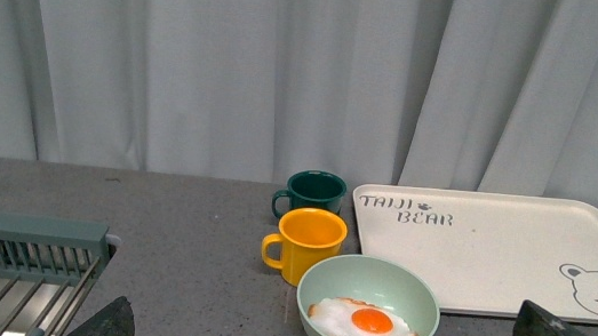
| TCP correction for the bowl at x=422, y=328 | right by 5.0 inches and down by 9.1 inches |
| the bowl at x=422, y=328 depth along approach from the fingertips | 9.8 inches |
